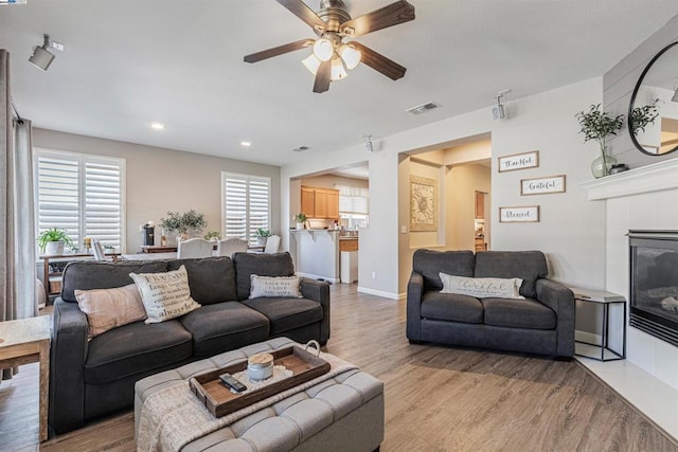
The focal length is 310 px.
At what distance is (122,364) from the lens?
6.34ft

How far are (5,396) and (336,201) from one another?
7437 mm

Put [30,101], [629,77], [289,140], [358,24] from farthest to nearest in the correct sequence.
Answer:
[289,140], [30,101], [629,77], [358,24]

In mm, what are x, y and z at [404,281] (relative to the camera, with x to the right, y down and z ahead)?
(1080, 913, 5105)

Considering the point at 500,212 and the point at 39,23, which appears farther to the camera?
the point at 500,212

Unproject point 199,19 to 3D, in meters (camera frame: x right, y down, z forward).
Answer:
(-1.01, -1.49, 2.22)

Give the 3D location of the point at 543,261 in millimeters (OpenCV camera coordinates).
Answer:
(2152, 378, 3234)

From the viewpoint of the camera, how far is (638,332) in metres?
2.65

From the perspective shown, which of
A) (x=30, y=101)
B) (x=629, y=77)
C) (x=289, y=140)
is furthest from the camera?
(x=289, y=140)

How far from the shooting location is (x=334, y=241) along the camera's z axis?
6.68 metres

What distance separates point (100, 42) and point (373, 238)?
4.20m

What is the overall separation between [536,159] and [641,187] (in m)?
1.19

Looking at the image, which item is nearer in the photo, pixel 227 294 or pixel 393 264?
pixel 227 294

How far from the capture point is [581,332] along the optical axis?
128 inches

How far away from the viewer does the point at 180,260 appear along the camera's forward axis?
2900 mm

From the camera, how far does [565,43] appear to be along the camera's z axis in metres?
2.55

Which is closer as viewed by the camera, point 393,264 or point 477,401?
point 477,401

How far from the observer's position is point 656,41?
2443 millimetres

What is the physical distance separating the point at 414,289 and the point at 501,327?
84 cm

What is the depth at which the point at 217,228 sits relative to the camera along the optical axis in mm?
6594

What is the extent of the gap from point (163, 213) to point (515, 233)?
233 inches

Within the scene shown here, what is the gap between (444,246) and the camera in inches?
239

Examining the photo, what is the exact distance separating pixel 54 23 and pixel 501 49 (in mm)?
3510
